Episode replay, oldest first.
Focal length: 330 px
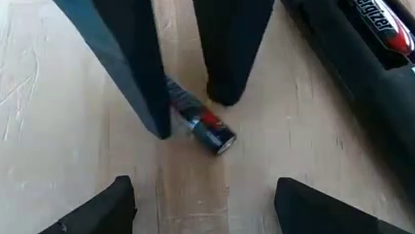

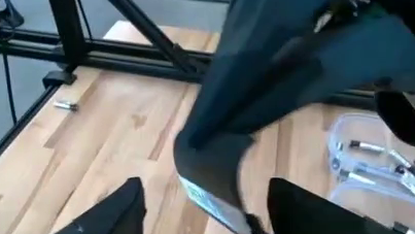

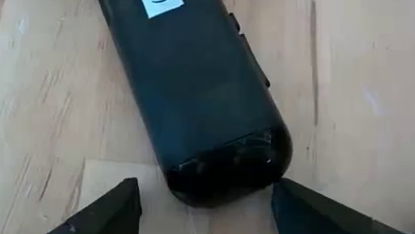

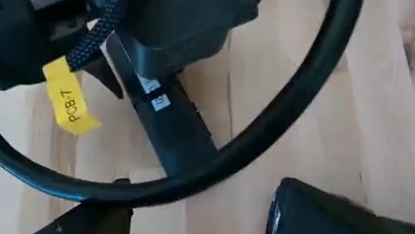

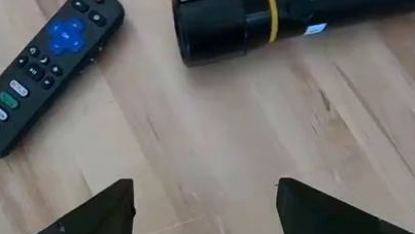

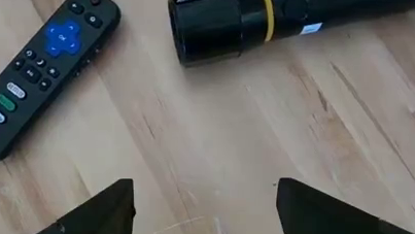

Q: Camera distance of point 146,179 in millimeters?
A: 225 mm
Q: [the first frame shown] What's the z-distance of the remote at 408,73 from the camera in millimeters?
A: 118 mm
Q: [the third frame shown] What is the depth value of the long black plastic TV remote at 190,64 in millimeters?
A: 108 mm
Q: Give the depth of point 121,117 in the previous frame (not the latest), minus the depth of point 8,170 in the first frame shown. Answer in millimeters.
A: 124 mm
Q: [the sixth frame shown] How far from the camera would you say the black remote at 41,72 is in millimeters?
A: 220 mm
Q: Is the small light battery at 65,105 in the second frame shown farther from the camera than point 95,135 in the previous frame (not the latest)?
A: yes
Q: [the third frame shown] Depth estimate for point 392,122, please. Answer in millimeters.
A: 127 mm
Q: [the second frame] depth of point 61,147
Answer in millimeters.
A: 478 mm
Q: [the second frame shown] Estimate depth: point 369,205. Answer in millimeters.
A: 424 mm
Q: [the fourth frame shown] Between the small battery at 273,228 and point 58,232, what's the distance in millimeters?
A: 176 mm
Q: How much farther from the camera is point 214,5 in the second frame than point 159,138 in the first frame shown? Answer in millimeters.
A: 2471 mm
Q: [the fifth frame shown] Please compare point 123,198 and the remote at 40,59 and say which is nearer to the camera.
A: point 123,198
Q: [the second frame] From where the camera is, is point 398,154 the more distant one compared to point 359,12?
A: yes
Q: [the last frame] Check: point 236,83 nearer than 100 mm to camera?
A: no
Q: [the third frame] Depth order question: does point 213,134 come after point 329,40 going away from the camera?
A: no
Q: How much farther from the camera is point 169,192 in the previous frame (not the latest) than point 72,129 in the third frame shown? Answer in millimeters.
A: 106 mm
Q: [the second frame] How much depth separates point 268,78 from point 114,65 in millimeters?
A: 503 mm
